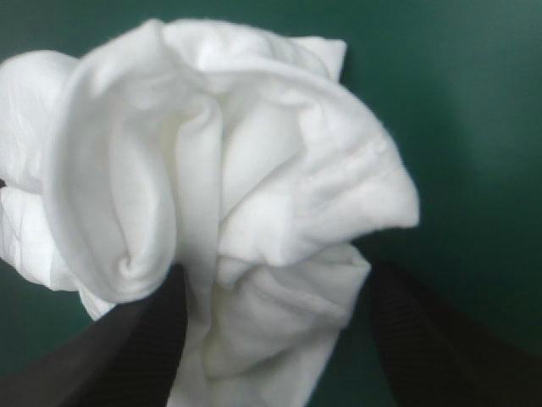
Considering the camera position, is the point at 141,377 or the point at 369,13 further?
the point at 369,13

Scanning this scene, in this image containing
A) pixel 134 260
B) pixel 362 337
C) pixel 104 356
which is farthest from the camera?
pixel 362 337

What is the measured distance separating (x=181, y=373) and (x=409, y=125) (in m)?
0.09

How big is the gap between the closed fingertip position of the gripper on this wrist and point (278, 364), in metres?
0.02

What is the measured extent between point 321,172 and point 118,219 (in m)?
0.05

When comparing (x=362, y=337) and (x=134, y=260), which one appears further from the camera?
(x=362, y=337)

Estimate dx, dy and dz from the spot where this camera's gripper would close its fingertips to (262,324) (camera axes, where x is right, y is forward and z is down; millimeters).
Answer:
(-4, -7, 7)

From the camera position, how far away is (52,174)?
0.09m

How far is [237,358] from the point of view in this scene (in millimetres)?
121

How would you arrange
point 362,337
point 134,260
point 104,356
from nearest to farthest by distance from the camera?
point 104,356
point 134,260
point 362,337

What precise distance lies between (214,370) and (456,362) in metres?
0.07

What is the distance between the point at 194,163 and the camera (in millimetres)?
103

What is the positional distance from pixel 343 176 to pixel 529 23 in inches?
2.01

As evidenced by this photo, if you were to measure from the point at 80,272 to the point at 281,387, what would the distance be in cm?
7.0

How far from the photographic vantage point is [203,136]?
0.329 feet

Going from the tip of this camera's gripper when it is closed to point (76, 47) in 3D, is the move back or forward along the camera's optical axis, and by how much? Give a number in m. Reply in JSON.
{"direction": "forward", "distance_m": 0.072}

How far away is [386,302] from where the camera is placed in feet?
0.35

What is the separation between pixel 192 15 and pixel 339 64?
65 millimetres

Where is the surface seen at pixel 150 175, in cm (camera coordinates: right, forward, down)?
(-2.8, 9.7, -0.2)

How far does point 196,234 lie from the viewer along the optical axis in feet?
0.35

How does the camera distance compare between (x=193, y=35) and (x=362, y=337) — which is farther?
(x=362, y=337)

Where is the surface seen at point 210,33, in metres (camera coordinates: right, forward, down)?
(-0.013, 0.092, -0.033)

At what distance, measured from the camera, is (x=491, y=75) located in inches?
3.77

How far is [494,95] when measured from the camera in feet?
0.32

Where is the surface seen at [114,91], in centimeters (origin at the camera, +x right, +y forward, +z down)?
(-3.3, 8.9, -1.9)

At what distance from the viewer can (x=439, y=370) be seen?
7.8 centimetres

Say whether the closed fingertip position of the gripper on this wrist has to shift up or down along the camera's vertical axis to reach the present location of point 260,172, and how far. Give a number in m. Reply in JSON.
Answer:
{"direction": "up", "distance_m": 0.035}
